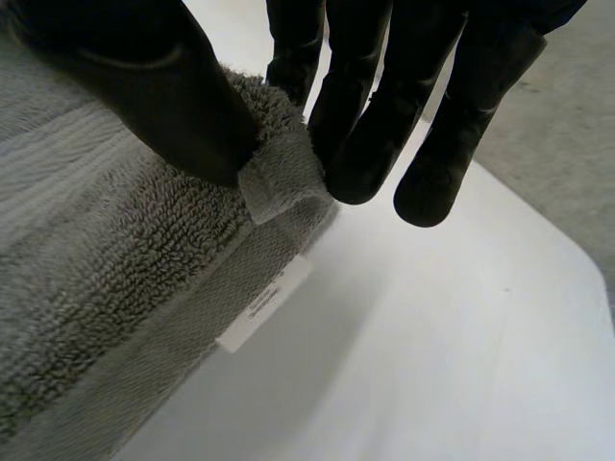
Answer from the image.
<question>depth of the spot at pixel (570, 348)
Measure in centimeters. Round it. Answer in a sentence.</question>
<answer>The spot at pixel (570, 348) lies at roughly 33 centimeters from the camera.</answer>
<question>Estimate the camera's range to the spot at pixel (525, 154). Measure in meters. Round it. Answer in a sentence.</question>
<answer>From the viewpoint of this photo, the spot at pixel (525, 154) is 0.50 meters away.</answer>
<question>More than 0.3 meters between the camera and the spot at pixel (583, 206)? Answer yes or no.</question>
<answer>Yes.</answer>
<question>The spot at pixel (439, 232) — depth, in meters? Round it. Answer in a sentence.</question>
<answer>Relative to the camera, the spot at pixel (439, 232) sits at a depth of 0.34 meters.</answer>
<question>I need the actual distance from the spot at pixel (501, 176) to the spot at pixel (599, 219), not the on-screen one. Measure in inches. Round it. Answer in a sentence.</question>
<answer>The spot at pixel (501, 176) and the spot at pixel (599, 219) sit about 5 inches from each other.</answer>
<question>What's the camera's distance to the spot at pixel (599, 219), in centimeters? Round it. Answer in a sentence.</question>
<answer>The distance from the camera to the spot at pixel (599, 219) is 49 centimeters.</answer>
